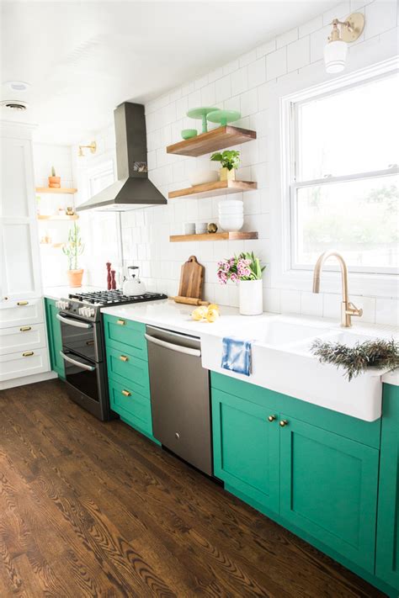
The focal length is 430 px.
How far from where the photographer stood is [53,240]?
5195mm

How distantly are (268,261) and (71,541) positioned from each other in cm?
192

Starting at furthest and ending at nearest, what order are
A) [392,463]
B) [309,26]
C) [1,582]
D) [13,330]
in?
[13,330] → [309,26] → [1,582] → [392,463]

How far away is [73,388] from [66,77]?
253cm

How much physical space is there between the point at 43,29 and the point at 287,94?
4.66 feet

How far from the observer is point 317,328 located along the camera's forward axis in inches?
87.6

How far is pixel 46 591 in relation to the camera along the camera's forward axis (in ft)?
5.83

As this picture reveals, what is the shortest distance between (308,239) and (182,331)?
967mm

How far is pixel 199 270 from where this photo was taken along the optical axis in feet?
10.9

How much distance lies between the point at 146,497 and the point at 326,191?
80.0 inches

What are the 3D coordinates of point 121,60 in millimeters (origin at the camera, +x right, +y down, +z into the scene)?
(-511, -1568, 2791)

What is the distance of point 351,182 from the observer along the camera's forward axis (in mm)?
2352

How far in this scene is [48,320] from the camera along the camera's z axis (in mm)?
4422

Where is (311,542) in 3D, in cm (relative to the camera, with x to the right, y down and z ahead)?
(51, 110, 192)

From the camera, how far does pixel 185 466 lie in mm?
2693

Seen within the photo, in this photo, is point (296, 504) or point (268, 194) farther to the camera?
point (268, 194)

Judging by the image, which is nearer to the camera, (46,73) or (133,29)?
(133,29)

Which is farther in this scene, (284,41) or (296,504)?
(284,41)

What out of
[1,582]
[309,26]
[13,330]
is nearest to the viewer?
[1,582]

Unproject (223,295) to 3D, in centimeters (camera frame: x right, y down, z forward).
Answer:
(18, -2, 316)

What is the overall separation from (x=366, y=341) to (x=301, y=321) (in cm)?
70

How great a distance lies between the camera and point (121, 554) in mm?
1965

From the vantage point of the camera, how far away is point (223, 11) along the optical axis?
87.4 inches
